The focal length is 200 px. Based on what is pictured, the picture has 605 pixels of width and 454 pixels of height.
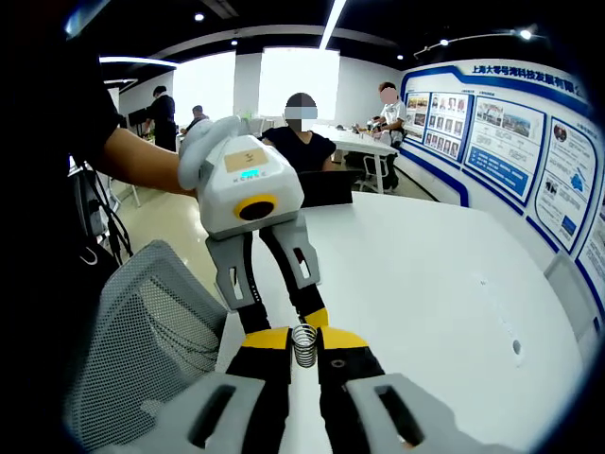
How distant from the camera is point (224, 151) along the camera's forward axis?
0.110m

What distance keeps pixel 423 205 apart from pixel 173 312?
2.797 ft

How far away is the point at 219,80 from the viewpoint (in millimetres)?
3219

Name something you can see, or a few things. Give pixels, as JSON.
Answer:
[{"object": "grey mesh chair", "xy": [152, 331]}]

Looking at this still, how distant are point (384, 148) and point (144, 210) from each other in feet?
10.306

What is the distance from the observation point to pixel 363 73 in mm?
3258

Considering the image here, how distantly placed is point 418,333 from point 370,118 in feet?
15.553

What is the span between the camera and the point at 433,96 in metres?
2.362

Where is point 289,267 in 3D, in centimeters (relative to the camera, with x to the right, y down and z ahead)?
(-1.3, 2.7, 16.3)

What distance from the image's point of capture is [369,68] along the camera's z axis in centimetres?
317.8

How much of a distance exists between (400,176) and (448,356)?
13.989 feet

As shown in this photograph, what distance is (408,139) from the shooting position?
3.526m

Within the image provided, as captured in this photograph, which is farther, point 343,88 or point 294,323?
point 343,88

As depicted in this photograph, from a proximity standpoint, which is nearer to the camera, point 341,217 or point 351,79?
point 341,217

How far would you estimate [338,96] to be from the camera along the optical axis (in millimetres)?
3627

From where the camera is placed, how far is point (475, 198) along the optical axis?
1.875 meters

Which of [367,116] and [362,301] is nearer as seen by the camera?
[362,301]

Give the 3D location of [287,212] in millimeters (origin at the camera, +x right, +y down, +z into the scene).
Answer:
(-14, -17, 150)
